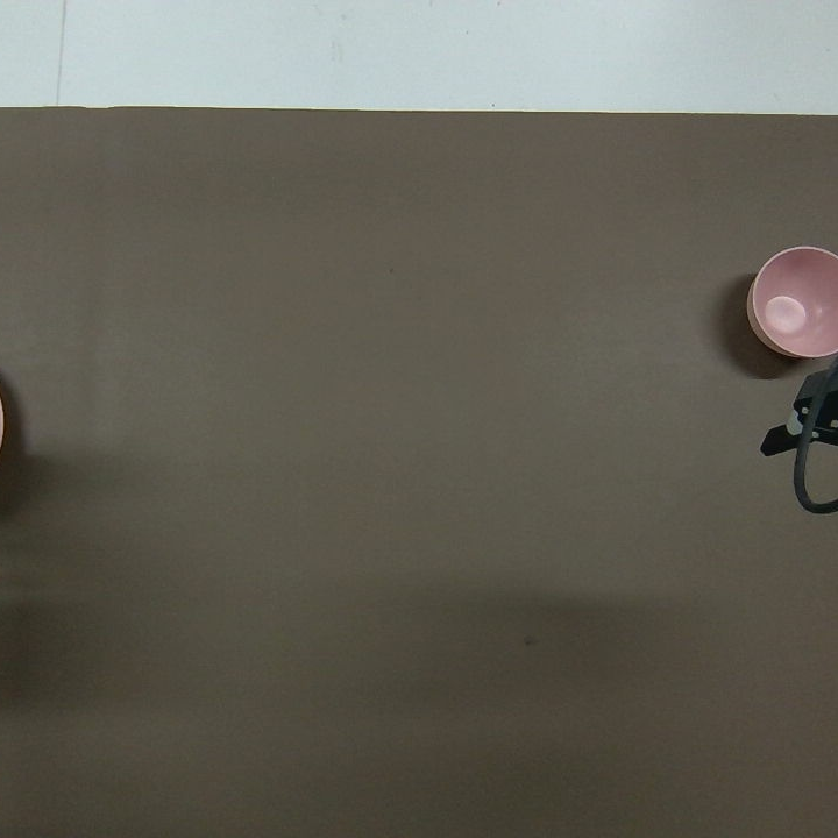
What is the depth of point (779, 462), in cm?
88.0
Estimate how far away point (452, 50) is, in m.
0.947
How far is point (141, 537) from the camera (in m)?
0.861
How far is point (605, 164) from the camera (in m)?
0.928
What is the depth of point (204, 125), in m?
0.928
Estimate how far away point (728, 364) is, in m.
0.891
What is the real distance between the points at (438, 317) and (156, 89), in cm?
42.6
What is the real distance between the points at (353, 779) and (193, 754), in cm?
16.7
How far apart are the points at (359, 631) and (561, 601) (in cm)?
22.0
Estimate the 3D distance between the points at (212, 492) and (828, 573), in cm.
67.1
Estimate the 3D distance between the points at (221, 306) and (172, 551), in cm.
27.5
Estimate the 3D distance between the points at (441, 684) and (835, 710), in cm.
41.9
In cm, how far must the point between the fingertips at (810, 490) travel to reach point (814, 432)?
6.9
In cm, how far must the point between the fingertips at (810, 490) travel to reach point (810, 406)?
9.1
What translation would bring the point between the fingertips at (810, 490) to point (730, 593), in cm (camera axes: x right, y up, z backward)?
7.5, -13.8, -30.9
